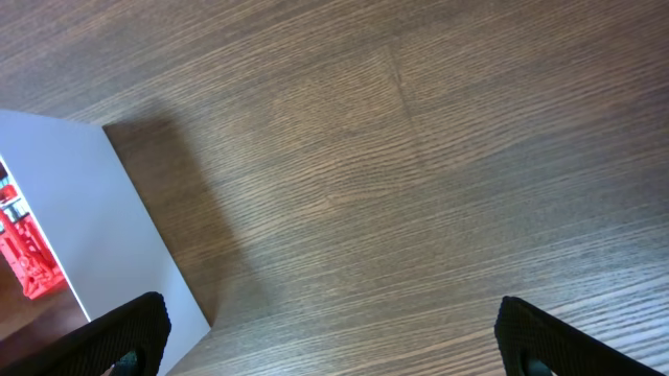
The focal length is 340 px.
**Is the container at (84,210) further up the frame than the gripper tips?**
Yes.

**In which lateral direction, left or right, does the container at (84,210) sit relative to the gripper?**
Left, I think.

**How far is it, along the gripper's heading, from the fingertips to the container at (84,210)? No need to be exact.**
Still 12 centimeters.

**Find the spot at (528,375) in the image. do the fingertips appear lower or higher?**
The fingertips are higher in the image.

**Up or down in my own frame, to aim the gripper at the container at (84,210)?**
Shift down.

